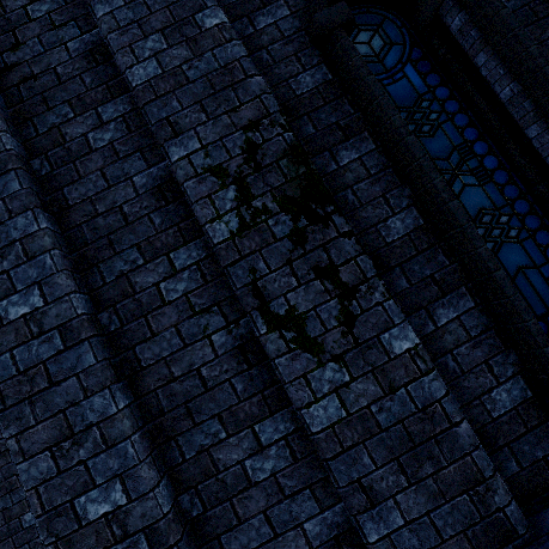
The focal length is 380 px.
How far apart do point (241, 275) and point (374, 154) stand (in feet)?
5.19

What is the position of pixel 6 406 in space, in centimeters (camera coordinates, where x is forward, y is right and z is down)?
(256, -190, 93)

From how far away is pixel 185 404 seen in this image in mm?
2920

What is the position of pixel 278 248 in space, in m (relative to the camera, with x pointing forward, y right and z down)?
(2.85, 0.01, -0.20)

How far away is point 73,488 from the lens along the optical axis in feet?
8.26

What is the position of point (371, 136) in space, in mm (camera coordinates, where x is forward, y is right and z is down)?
(3336, 811, -1182)

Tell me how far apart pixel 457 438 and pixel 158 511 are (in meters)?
2.05

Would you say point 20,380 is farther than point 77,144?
No

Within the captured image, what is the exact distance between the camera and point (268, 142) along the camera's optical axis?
9.74 ft

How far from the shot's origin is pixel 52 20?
333 centimetres

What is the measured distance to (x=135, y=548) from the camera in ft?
8.19

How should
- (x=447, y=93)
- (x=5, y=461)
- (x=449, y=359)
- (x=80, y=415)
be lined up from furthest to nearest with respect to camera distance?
1. (x=5, y=461)
2. (x=447, y=93)
3. (x=449, y=359)
4. (x=80, y=415)

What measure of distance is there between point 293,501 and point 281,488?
0.12 meters

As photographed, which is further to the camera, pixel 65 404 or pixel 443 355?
pixel 443 355

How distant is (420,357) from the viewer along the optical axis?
2798mm

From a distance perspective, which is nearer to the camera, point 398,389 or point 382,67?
point 398,389

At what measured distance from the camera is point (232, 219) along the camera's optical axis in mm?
2860

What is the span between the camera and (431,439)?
107 inches

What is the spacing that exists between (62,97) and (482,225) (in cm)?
402

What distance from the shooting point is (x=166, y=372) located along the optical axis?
2.95 meters

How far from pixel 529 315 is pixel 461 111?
7.02 ft

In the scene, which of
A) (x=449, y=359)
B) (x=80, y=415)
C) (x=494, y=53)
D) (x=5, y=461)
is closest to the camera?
(x=80, y=415)

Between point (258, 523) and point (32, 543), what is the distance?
4711 millimetres
